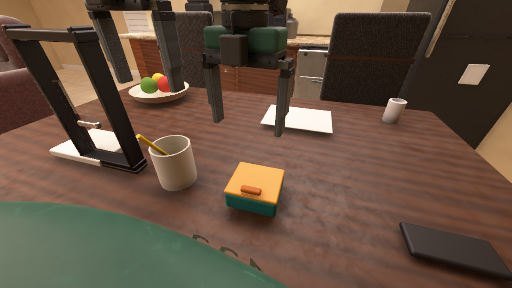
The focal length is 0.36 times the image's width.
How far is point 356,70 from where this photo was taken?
45.74 inches

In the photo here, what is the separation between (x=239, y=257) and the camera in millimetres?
402

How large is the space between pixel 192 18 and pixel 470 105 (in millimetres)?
2436

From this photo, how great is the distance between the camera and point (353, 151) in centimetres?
71.6

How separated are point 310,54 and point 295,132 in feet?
5.699

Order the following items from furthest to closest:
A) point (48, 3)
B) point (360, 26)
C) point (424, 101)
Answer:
point (48, 3) > point (424, 101) > point (360, 26)

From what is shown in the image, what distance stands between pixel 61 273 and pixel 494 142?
109.66 inches

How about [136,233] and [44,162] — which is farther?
[44,162]

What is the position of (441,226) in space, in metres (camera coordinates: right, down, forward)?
(0.440, 0.196, 0.463)

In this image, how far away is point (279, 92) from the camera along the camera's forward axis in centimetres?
28.3

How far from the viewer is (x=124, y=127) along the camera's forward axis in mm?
534

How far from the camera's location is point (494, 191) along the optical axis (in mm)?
557

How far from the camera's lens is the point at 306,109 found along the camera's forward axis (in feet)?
3.188

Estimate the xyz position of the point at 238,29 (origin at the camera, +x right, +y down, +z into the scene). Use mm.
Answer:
(-22, -144, 246)

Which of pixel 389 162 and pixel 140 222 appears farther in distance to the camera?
pixel 389 162

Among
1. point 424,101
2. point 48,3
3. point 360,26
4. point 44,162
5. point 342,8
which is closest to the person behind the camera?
point 44,162

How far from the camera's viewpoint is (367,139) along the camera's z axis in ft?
2.578

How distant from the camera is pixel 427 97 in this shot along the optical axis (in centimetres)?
181.4

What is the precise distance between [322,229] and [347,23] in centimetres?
109.5

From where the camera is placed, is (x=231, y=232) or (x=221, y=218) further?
(x=221, y=218)

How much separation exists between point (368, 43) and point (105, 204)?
1.363 metres

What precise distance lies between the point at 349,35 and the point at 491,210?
0.969 metres

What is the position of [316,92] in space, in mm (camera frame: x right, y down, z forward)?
(743, -633, 2398)
